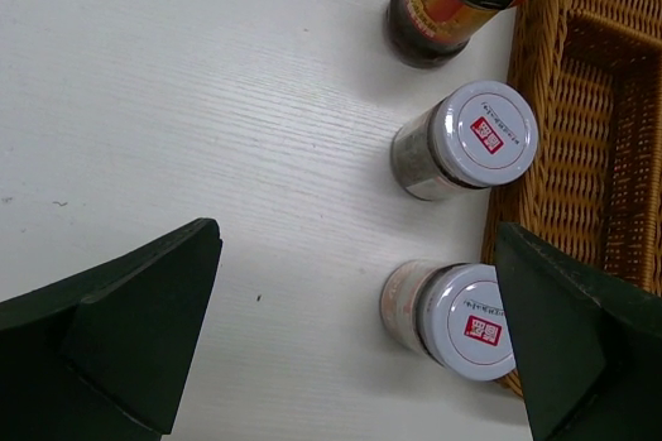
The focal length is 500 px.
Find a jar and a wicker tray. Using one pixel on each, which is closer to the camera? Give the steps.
Jar: at (475, 140), depth ≈ 27.7 cm
Wicker tray: at (655, 181), depth ≈ 35.2 cm
Comparison: 27.7 < 35.2
Closer to the camera: jar
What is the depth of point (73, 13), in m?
0.317
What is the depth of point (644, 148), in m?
0.371
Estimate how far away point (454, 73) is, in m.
0.386
